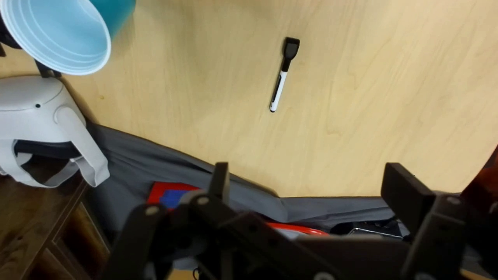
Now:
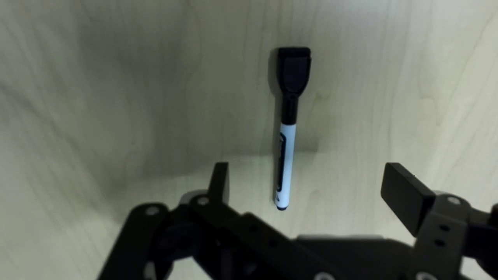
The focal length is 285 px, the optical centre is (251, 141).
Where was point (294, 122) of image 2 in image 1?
[286, 71]
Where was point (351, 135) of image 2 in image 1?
[312, 84]
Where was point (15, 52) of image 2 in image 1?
[181, 14]
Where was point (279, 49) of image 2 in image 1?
[287, 38]
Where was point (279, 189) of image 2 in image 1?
[273, 101]
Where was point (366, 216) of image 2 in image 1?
[313, 128]
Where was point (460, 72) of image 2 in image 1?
[367, 67]
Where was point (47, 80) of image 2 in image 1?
[188, 27]
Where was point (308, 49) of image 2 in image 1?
[299, 40]
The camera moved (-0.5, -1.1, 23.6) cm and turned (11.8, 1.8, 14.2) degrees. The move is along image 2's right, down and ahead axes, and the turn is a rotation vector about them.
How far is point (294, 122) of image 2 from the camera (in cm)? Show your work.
Same point in image 1: (286, 71)
Lens distortion: small
Without the rotation = (286, 71) rotated by (-11.8, -1.8, -14.2) degrees = (266, 125)
Shift in x = 266 - 294 = -28 px
Pixels from centre = 266 - 251 = 15 px
Depth = (focal length · move right - pixels from centre · move ahead) / shift = (285 · (-0.5) - 15 · 23.6) / (-28) = (-142.5 - 354) / (-28) = -496.5 / (-28) = 17.7 cm
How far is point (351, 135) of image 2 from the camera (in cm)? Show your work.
Same point in image 1: (312, 84)
Lens distortion: small
Without the rotation = (312, 84) rotated by (-11.8, -1.8, -14.2) degrees = (293, 131)
Shift in x = 293 - 351 = -58 px
Pixels from centre = 293 - 251 = 42 px
Depth = (focal length · move right - pixels from centre · move ahead) / shift = (285 · (-0.5) - 42 · 23.6) / (-58) = (-142.5 - 991.2) / (-58) = -1133.7 / (-58) = 19.5 cm
